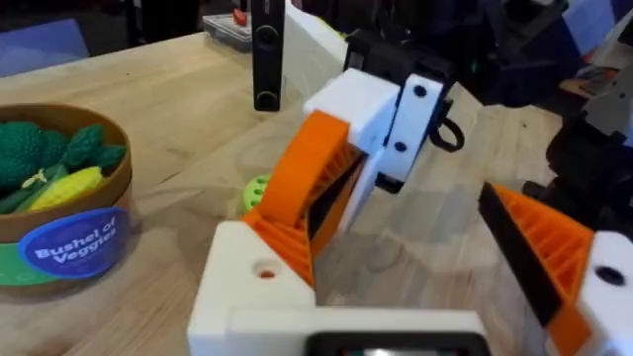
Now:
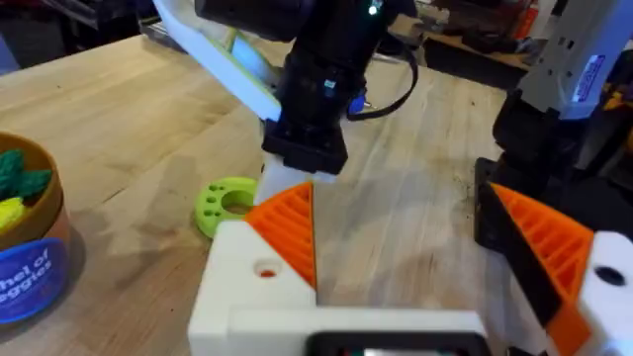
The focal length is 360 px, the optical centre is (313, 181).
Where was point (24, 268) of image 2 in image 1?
[94, 231]
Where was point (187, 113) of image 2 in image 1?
[241, 108]
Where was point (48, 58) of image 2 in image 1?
[113, 49]
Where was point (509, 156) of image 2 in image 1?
[561, 180]
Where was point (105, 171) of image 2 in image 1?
[164, 155]
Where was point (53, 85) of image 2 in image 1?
[124, 72]
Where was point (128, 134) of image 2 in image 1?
[186, 123]
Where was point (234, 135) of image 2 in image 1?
[283, 134]
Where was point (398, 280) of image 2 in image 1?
[433, 292]
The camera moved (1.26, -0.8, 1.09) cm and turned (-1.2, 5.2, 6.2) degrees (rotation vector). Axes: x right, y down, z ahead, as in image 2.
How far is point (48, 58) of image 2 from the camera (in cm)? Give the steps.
In image 1: (113, 49)
Lens distortion: small
With the camera's turn undone = (113, 49) rotated by (1.2, -5.2, -6.2) degrees = (51, 58)
Disparity in x = 51 − 48 = 3 px, too small to triangulate
Depth by eye ≈ 242.9 cm
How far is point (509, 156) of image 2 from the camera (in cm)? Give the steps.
In image 1: (561, 180)
Lens distortion: small
With the camera's turn undone = (561, 180) rotated by (1.2, -5.2, -6.2) degrees = (514, 149)
Disparity in y = 149 − 156 = -7 px, too small to triangulate
Depth by eye ≈ 44.8 cm
